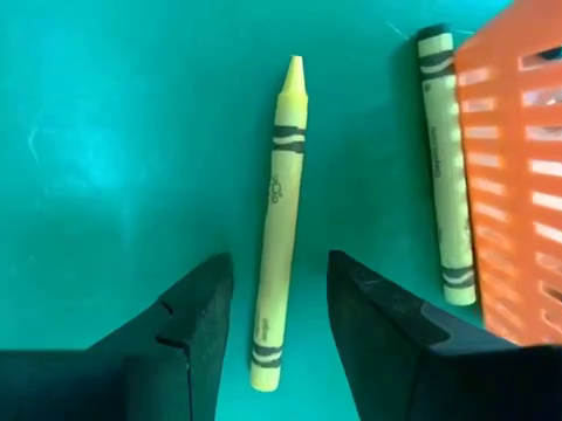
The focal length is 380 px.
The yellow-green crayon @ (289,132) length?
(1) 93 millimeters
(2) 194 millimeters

1

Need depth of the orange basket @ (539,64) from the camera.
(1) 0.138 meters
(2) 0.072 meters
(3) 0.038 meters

2

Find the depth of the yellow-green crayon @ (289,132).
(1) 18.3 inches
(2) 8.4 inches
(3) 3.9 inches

3

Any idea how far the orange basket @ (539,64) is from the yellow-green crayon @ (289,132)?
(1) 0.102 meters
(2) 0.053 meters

2

